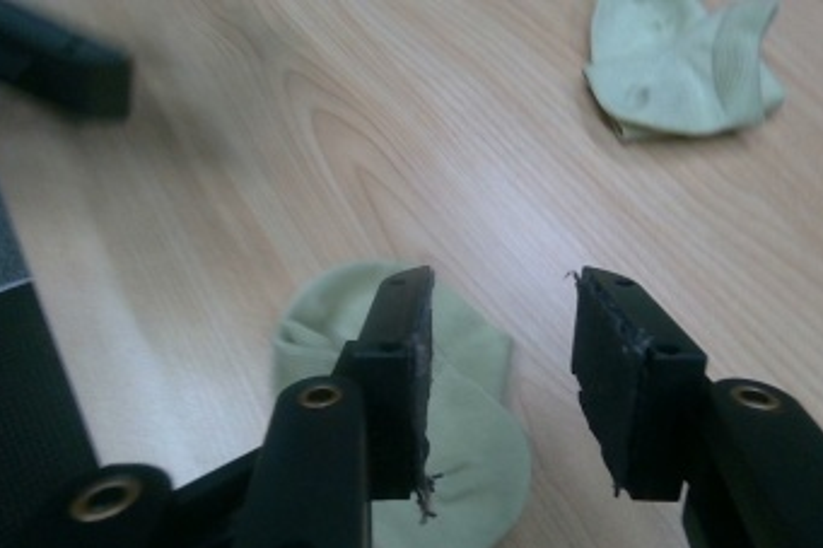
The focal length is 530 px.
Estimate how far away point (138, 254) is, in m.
0.20
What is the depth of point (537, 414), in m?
0.17
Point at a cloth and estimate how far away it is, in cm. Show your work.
Location: (681, 80)
Endpoints: (587, 70), (766, 70)
Size in the image = 766 − 587 = 179 px
Actual size ≈ 7.5 cm
Distance from the camera = focal length × actual size / size in the image = 530 × 7.5 / 179 = 22.2 cm
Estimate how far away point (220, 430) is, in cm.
16.8
